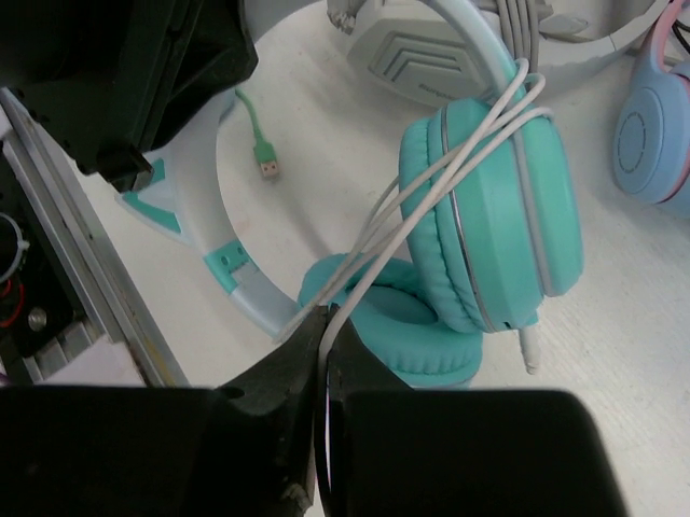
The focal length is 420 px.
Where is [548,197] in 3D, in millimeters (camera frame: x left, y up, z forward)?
(-63, 21, 130)

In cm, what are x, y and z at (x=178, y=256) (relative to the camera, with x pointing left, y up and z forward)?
(13.8, 0.7, 34.7)

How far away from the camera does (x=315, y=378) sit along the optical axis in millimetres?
82

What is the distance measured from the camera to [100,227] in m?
0.385

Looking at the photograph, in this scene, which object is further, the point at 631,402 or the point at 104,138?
the point at 631,402

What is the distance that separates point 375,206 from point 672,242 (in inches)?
7.35

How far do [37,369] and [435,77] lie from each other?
16.05 inches

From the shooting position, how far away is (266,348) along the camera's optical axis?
32.0 centimetres

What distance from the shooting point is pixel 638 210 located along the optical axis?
0.874 ft

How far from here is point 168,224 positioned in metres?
0.207

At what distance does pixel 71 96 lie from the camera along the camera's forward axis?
106mm

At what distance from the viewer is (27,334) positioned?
1.219ft

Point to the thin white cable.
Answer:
(439, 189)

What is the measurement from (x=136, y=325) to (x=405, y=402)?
0.382 metres

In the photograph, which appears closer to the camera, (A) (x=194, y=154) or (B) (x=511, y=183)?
(B) (x=511, y=183)

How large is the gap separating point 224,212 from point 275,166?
0.395 ft

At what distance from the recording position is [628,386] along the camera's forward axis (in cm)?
25.8

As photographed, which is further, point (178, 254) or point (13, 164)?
point (13, 164)
